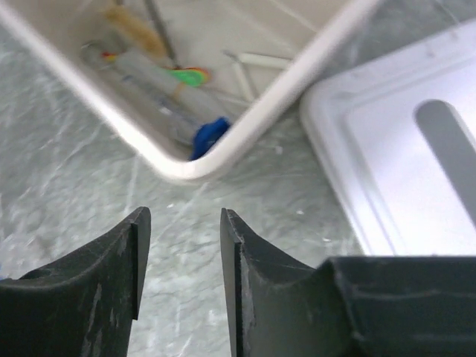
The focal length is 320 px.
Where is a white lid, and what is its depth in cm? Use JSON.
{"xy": [413, 158], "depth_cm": 29.7}
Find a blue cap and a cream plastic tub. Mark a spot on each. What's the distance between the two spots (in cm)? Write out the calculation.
Blue cap: at (212, 130), depth ≈ 30.0 cm
Cream plastic tub: at (289, 29), depth ≈ 33.3 cm
Gap across the image ≈ 13.7 cm
Depth gap = 33.3 - 30.0 = 3.3 cm
Distance = √(gap across the image² + depth gap²) = √(13.7² + 3.3²) = 14.1 cm
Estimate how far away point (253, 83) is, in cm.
35.0
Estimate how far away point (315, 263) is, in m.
0.311
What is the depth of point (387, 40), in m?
0.338
